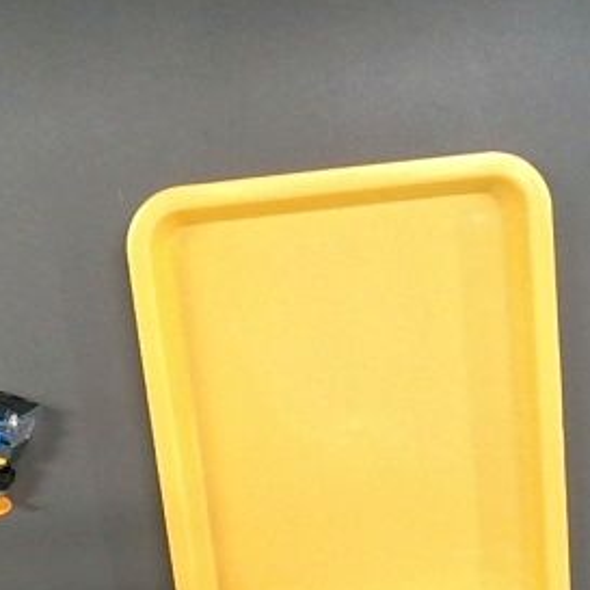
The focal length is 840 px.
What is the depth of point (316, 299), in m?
0.558
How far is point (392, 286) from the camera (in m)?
0.554
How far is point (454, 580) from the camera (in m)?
0.593
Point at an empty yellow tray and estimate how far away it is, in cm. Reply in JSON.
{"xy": [349, 411], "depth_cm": 57.2}
